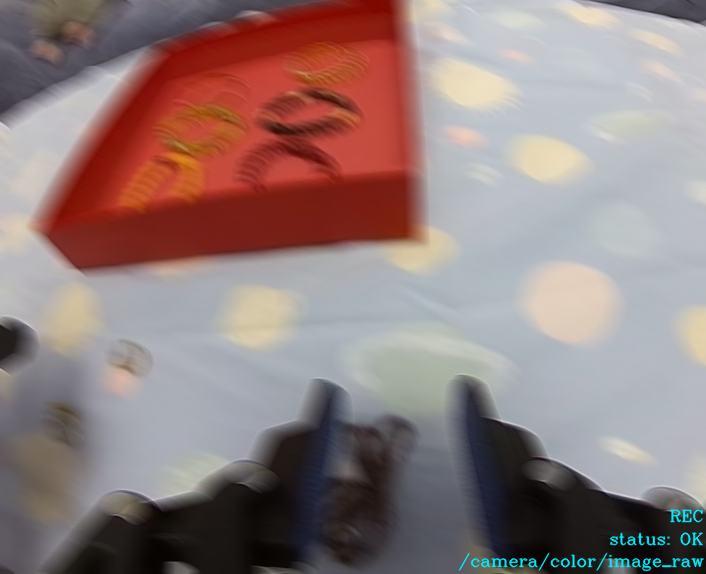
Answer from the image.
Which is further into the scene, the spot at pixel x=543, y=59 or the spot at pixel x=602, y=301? The spot at pixel x=543, y=59 is the more distant one.
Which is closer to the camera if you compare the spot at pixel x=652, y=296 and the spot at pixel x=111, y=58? I'd say the spot at pixel x=652, y=296.
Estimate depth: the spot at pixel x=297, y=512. 70 millimetres.
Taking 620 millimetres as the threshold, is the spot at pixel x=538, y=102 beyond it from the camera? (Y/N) N.
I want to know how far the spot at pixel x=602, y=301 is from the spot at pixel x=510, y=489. 148 millimetres
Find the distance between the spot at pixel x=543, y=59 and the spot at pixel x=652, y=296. It's about 240 millimetres.
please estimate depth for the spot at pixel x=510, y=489 Close to 70 millimetres.
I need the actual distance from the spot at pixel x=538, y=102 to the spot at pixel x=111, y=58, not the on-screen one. It's about 1039 millimetres.
